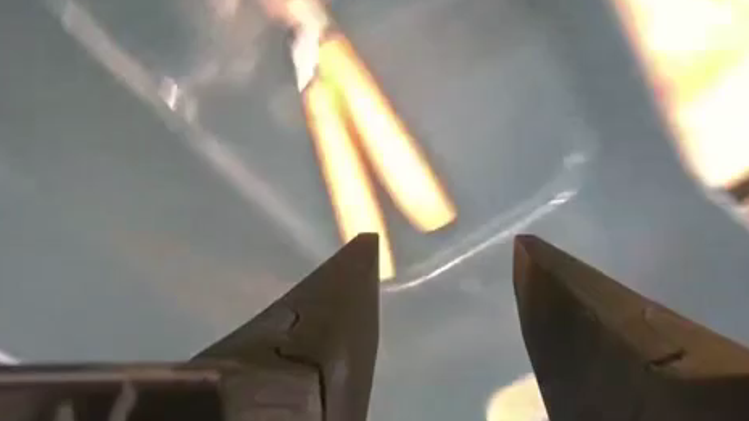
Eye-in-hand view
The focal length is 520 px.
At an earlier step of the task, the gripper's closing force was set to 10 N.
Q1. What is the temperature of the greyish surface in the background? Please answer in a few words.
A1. Cannot be determined from the photo

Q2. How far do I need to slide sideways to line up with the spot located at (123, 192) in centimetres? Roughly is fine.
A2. 11 cm left.

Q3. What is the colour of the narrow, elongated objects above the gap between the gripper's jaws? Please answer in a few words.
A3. Pale yellow

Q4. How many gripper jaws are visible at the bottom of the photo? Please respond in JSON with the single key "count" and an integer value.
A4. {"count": 2}

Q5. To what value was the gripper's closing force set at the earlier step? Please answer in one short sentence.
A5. The gripper's closing force was set to 10 N.

